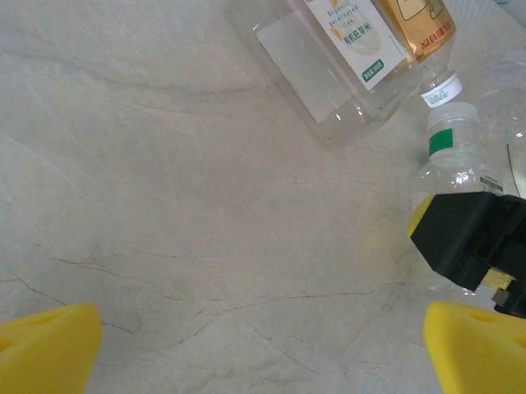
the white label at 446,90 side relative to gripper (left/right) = right
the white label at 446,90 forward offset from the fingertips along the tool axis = 9 inches
